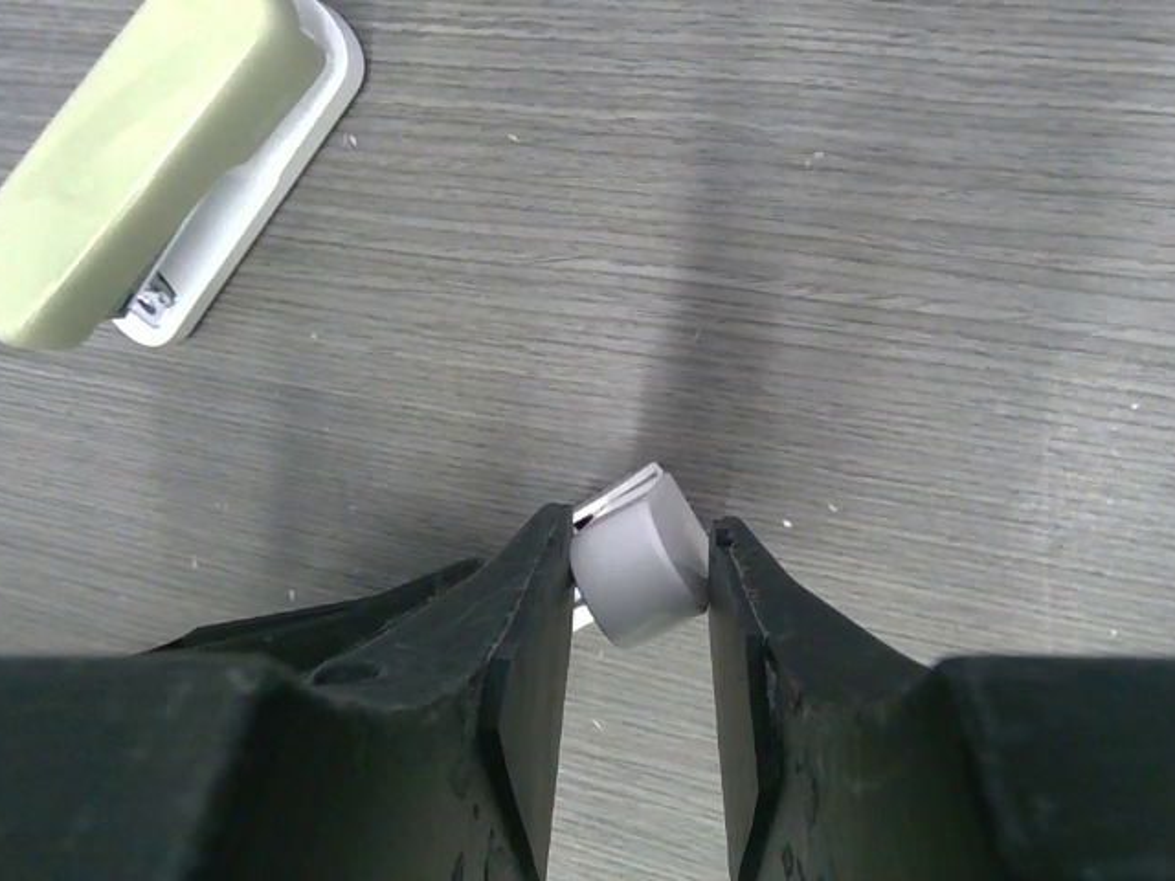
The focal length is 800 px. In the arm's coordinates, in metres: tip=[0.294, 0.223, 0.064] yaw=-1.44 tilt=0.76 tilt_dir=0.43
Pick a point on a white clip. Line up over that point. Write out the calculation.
White clip: pixel (637, 546)
Going straight down, the gripper lands at: (640, 533)
Gap right in the picture ≈ 0.004 m
Gap up in the picture ≈ 0.002 m
Picture right, in the arm's axes = (cos(yaw), sin(yaw)) = (cos(-1.44), sin(-1.44)) = (0.130, -0.991)
Picture up, in the arm's axes = (-sin(yaw), cos(yaw)) = (0.991, 0.130)
Move = gap right × picture right + gap up × picture up = 0.004 × (0.130, -0.991) + 0.002 × (0.991, 0.130) = (0.003, -0.004) m
New position = tip + move = (0.294, 0.223) + (0.003, -0.004) = (0.297, 0.219) m
Length of the move = √(0.003² + (-0.004)²) = 0.005 m
Already lined up (within 0.02 m)? 0.005 < 0.02, so yes
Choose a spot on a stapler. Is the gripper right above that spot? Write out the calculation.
Stapler: pixel (129, 210)
Going straight down, the gripper lands at: (640, 533)
Gap right in the picture ≈ -0.119 m
Gap up in the picture ≈ 0.063 m
Picture right, in the arm's axes = (cos(yaw), sin(yaw)) = (cos(-1.44), sin(-1.44)) = (0.130, -0.991)
Picture up, in the arm's axes = (-sin(yaw), cos(yaw)) = (0.991, 0.130)
Move = gap right × picture right + gap up × picture up = -0.119 × (0.130, -0.991) + 0.063 × (0.991, 0.130) = (0.047, 0.126) m
New position = tip + move = (0.294, 0.223) + (0.047, 0.126) = (0.341, 0.349) m
Length of the move = √(0.047² + 0.126²) = 0.134 m
Lined up (within 0.02 m)? 0.134 ≥ 0.02, so no
